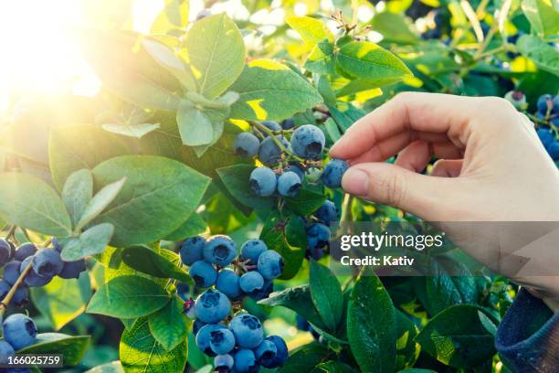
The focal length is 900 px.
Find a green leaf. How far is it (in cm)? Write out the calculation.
Location: (149, 196)
Opposite edges: (95, 218), (208, 182)
Size in pixels = √((208 − 95)² + (218 − 182)²) = 119 px
Actual size ≈ 5.2 cm
Distance from the camera = focal length × actual size / size in pixels = 900 × 5.2 / 119 = 39.3 cm
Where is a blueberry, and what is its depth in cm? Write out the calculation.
Location: (212, 306)
Opposite edges: (195, 310), (230, 303)
Size in pixels = √((230 − 195)² + (310 − 303)²) = 36 px
Actual size ≈ 1.7 cm
Distance from the camera = focal length × actual size / size in pixels = 900 × 1.7 / 36 = 42.5 cm
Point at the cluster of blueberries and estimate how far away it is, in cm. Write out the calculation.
Location: (294, 170)
Opposite edges: (235, 151), (347, 167)
Size in pixels = √((347 − 235)² + (167 − 151)²) = 113 px
Actual size ≈ 5.9 cm
Distance from the camera = focal length × actual size / size in pixels = 900 × 5.9 / 113 = 47.0 cm
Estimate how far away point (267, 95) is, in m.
0.445
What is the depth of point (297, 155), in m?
0.474
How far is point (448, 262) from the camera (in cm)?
52.9
